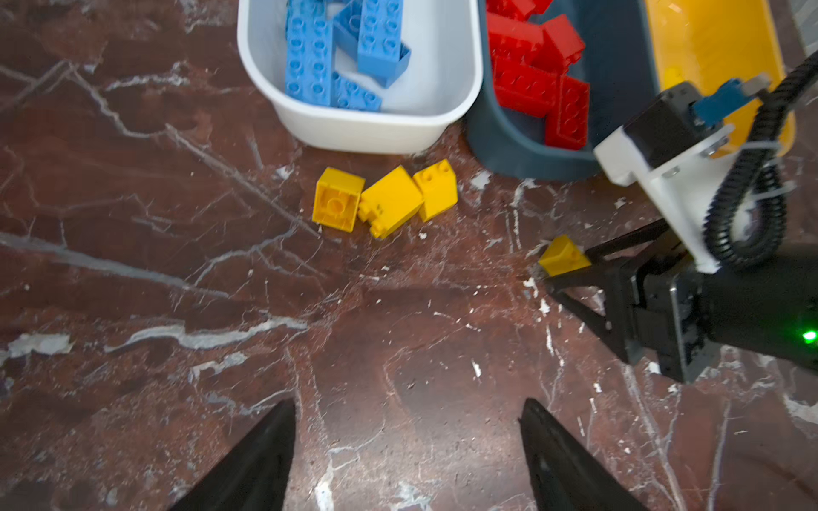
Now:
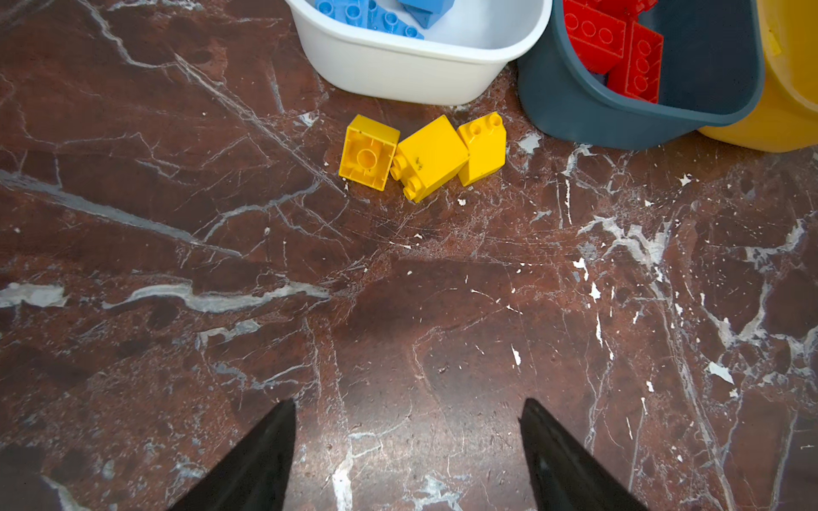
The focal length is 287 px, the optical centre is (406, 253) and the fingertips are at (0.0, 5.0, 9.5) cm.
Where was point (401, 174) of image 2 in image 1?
[367, 217]
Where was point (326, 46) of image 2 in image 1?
[296, 119]
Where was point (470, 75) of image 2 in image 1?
[420, 133]
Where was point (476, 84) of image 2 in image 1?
[427, 138]
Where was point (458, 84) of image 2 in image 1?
[412, 139]
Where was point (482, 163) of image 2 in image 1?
[437, 204]
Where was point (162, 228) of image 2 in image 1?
[157, 276]
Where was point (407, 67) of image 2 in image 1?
[365, 132]
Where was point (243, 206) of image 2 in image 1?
[229, 252]
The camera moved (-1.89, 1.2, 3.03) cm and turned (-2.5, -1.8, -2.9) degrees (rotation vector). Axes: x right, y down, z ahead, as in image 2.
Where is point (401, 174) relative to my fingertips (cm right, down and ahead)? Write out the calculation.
Match in image 1: (367, 217)
Lens distortion: small, but non-square pixels can throw off triangulation
Depth by eye ≈ 19.6 cm
Right of the camera ≈ -0.3 cm
Down from the camera ≈ -5.1 cm
Offset = (right, down, depth) - fingertips = (-0.3, -5.1, 19.6) - (0.0, 5.0, 9.5) = (-0.3, -10.1, 10.1) cm
If I closed now, would that point be between the fingertips? no
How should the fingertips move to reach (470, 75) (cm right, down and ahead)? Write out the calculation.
Match in image 1: (420, 133)
Lens distortion: small
With the camera's turn undone = (420, 133) rotated by (2.5, 1.8, 2.9) degrees = (436, 119)
Parallax in y = 119 - 75 = 44 px
Pixels from centre = 119 - 253 = -134 px
Depth = (focal length × move down - pixels from centre × move ahead) / parallax = (287 × 1.2 - (-134) × 3.03) / 44 = (344.4 - (-406.02)) / 44 = 750.42 / 44 = 17.1 cm
Right of the camera ≈ 3.8 cm
Down from the camera ≈ -10.0 cm
Offset = (right, down, depth) - fingertips = (3.8, -10.0, 17.1) - (0.0, 5.0, 9.5) = (3.8, -15.0, 7.6) cm
If I closed now, would that point be between the fingertips? no
